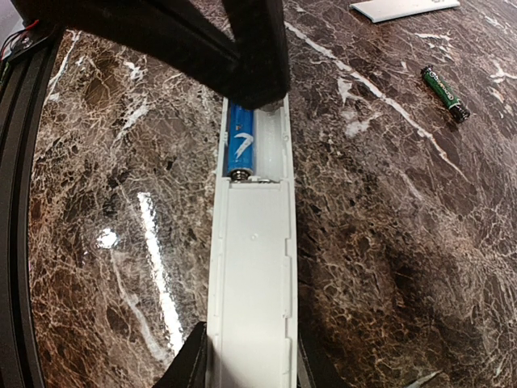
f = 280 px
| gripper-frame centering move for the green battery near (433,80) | Right by 11 cm; up by 9 cm |
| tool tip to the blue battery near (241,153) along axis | 4 cm |
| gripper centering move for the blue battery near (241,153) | Left by 0 cm; up by 6 cm |
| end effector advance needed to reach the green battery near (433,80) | 9 cm |
